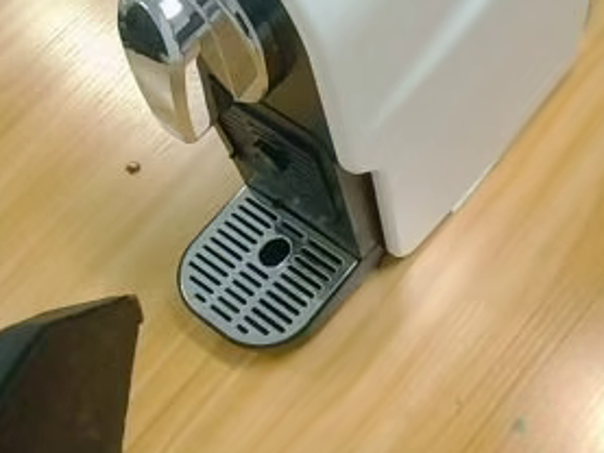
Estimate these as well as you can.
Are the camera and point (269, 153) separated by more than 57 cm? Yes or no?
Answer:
no
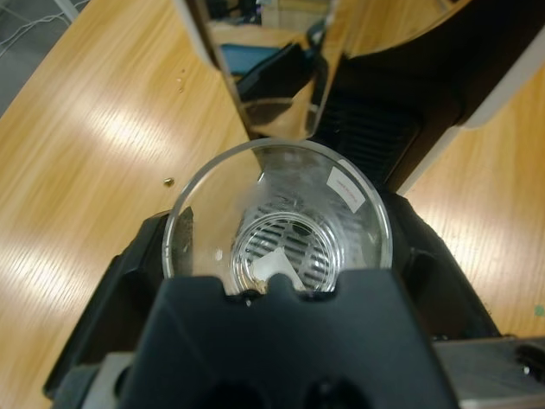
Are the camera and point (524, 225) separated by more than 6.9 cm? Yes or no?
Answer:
yes
